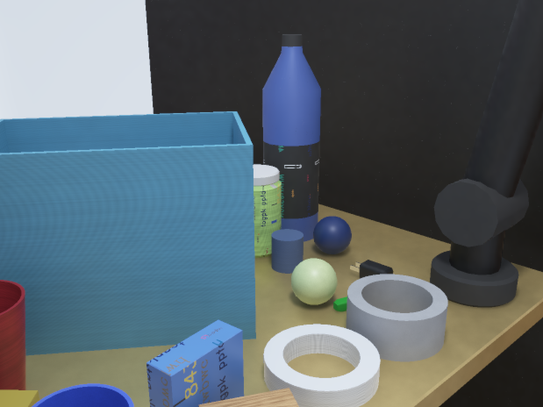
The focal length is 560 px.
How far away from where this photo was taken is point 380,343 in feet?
1.93

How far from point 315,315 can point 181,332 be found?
16.4cm

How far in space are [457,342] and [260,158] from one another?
0.81 m

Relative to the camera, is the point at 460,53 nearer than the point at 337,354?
No

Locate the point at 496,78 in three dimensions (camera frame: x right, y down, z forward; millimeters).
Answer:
(249, -138, 631)

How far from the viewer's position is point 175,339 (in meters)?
0.61

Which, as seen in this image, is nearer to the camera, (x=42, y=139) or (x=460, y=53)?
(x=42, y=139)

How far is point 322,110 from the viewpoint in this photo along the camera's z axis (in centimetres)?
117.6

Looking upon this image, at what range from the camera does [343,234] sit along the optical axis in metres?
0.81

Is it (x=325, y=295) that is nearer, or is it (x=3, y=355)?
(x=3, y=355)

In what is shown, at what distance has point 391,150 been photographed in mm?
1075

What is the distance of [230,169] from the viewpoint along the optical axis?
56.1 cm

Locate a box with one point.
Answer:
(197, 371)

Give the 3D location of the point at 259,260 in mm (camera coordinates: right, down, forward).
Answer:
(-18, 83, 826)

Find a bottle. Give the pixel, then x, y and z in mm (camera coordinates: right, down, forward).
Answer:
[294,135], at (33, -100, 831)

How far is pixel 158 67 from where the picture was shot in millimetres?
1574

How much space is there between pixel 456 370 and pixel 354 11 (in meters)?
0.72

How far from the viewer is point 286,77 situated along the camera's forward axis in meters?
0.82

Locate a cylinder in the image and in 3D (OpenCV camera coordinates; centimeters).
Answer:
(286, 250), at (2.0, 6.4, 77.2)

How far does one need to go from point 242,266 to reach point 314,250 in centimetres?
27.9
